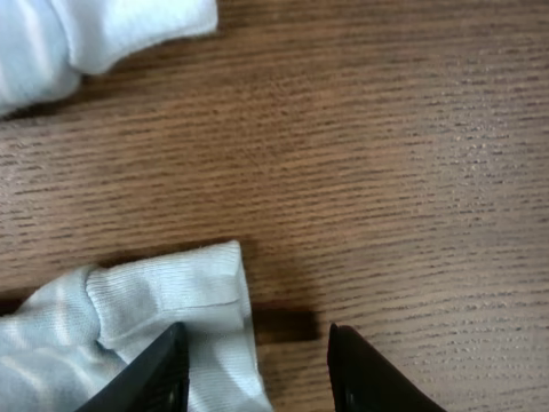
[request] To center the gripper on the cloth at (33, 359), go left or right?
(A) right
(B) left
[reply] (B)
